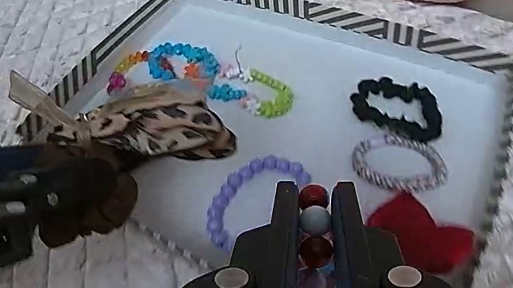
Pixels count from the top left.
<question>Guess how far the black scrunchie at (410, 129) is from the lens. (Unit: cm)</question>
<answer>29.1 cm</answer>
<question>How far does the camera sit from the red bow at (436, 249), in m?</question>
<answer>0.197 m</answer>
